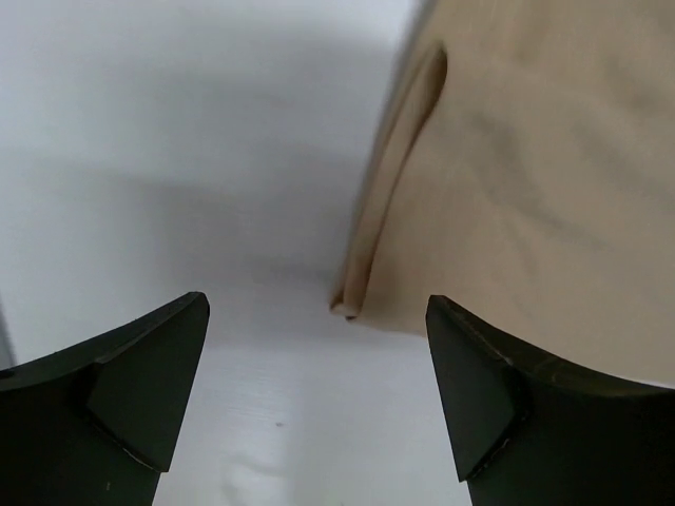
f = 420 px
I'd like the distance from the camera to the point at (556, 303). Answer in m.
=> Close to 0.211 metres.
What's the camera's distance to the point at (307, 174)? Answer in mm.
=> The depth is 177 millimetres.
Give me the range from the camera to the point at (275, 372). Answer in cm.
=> The depth is 23.9 centimetres.
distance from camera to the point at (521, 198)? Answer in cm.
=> Around 18.1 centimetres.
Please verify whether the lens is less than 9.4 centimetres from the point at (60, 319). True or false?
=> False
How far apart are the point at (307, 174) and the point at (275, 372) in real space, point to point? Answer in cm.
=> Estimated: 12.1 centimetres.
